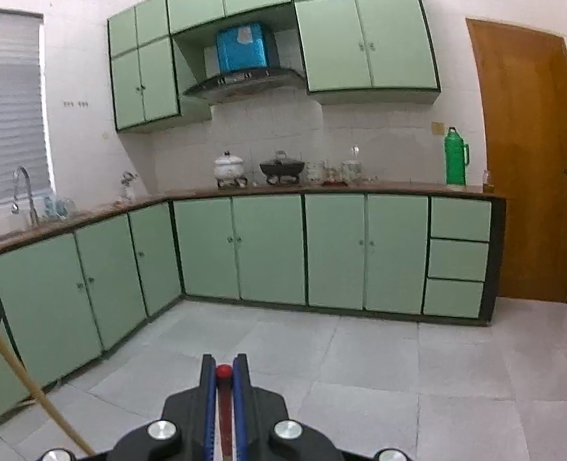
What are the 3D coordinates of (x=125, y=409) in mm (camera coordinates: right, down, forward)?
(-668, 765, 1190)

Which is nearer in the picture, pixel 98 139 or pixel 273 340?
pixel 273 340

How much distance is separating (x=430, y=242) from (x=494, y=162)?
0.923 m

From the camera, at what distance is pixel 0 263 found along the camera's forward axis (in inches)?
41.81

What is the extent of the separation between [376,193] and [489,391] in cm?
117.1

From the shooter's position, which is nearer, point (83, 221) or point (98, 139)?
point (83, 221)

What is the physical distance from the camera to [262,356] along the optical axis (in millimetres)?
1631

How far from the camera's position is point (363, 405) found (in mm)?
1230

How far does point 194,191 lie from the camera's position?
2463 mm

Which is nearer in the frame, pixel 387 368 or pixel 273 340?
pixel 387 368

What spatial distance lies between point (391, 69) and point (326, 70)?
1.243 feet

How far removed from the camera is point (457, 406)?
1.147 m

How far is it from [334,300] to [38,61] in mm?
2576

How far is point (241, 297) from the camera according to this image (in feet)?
7.410

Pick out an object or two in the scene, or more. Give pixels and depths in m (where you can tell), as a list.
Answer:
- tiled floor [387,391]: 1.301 m
- red-tipped chopstick [226,440]

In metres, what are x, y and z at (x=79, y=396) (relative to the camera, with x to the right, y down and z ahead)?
(-0.953, 0.774, 1.237)

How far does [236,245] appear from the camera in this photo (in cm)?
218.4

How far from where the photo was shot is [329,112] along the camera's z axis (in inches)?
91.89
